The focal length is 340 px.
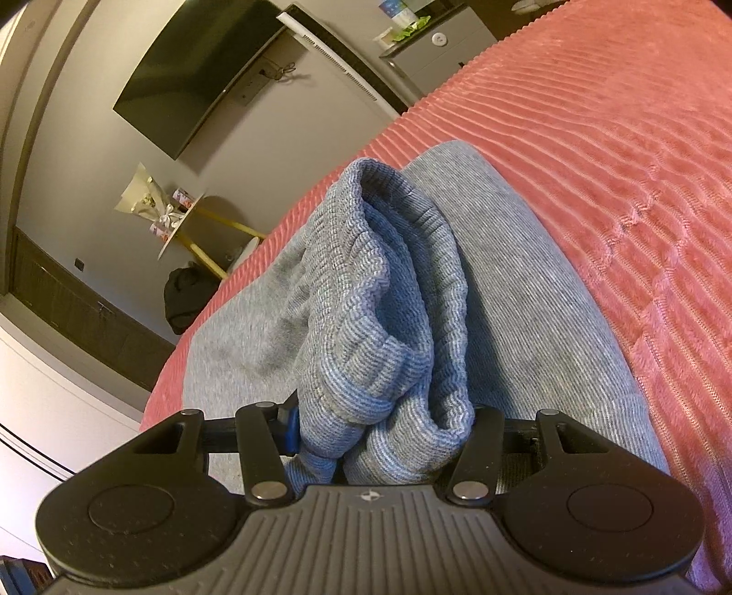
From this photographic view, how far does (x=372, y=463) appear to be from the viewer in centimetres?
9.4

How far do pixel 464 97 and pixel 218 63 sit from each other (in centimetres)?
154.2

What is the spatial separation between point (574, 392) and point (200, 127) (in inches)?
75.89

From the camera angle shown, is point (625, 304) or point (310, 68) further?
point (310, 68)

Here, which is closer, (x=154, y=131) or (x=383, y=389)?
(x=383, y=389)

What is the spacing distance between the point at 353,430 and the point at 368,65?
1524 millimetres

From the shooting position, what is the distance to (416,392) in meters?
0.09

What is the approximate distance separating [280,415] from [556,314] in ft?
0.37

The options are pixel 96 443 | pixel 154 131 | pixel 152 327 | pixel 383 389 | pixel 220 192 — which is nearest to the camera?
pixel 383 389

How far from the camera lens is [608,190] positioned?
14.4cm

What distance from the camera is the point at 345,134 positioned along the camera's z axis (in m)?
1.60

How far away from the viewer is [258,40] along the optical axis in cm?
117.0

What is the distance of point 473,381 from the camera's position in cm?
14.3

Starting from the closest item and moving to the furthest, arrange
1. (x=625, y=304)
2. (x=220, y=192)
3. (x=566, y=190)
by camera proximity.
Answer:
(x=625, y=304) → (x=566, y=190) → (x=220, y=192)

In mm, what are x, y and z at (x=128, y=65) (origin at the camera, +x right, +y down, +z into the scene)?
(-1299, -1330, 1127)

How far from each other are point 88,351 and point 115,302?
448mm

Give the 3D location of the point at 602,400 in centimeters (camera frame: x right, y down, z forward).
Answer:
(8.2, 3.1, 9.9)

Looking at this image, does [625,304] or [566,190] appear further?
[566,190]

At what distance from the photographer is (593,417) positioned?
0.10m

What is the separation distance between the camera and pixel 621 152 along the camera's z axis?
0.15 metres

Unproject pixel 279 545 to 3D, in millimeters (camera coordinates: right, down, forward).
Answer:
(-14, 37, 44)

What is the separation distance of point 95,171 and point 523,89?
2288mm

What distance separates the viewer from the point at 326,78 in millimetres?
1401
